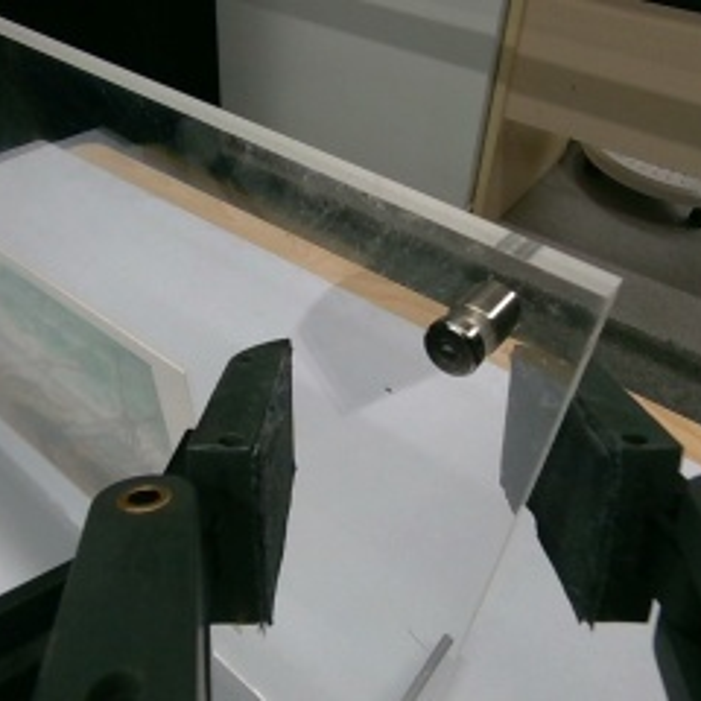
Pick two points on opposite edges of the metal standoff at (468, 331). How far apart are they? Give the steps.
Actual size ≈ 1.3 cm
Edges: (435, 365), (509, 290)
Apparent size = √((509 − 435)² + (365 − 290)²) = 105 px
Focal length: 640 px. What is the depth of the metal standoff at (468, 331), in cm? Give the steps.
Distance = focal length × actual size / apparent size = 640 × 1.3 / 105 = 7.9 cm
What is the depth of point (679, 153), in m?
1.206
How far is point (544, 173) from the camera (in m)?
1.822
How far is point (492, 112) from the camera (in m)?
1.352
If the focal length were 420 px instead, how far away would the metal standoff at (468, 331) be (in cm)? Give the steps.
Distance = focal length × actual size / apparent size = 420 × 1.3 / 105 = 5.2 cm
